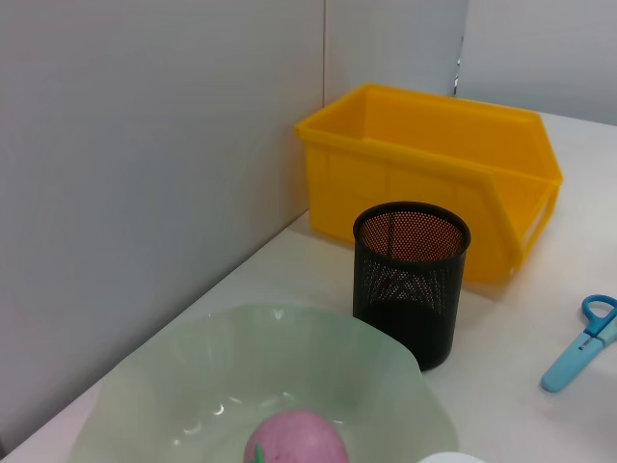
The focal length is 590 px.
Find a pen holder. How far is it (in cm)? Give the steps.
Position in the image: (412, 280)
Edge pixels: (354, 274), (459, 293)
Size in the image = √((459 - 354)² + (293 - 274)²) = 107 px
True size ≈ 7.6 cm
Depth = focal length · true size / size in the image = 590 · 7.6 / 107 = 41.9 cm
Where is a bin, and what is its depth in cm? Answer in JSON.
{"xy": [434, 164], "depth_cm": 48.2}
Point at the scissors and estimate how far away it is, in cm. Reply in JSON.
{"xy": [578, 345], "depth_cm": 45.7}
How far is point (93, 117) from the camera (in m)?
0.377
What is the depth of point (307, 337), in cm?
42.1
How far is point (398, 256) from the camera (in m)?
0.478
